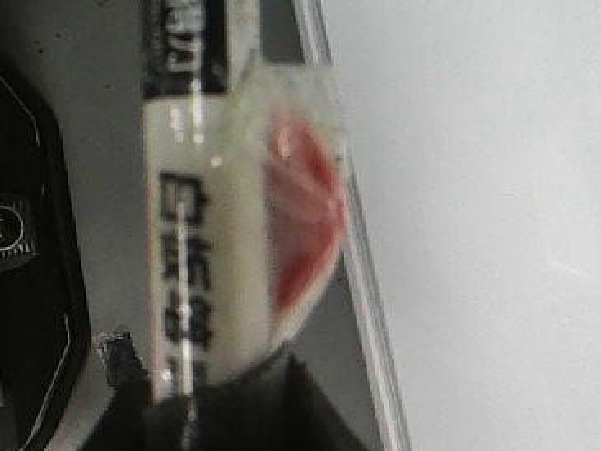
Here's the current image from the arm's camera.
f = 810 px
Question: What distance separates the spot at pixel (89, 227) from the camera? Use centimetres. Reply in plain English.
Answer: The scene depth at the spot at pixel (89, 227) is 106.4 centimeters.

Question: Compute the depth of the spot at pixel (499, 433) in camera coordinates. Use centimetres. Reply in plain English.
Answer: The range from the camera to the spot at pixel (499, 433) is 37.4 centimeters.

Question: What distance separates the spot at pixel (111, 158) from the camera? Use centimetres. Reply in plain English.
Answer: Measured from the camera, the spot at pixel (111, 158) is 107.7 centimeters away.

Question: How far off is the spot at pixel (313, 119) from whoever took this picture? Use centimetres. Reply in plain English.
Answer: Seen from the camera, the spot at pixel (313, 119) lies at a depth of 11.2 centimeters.

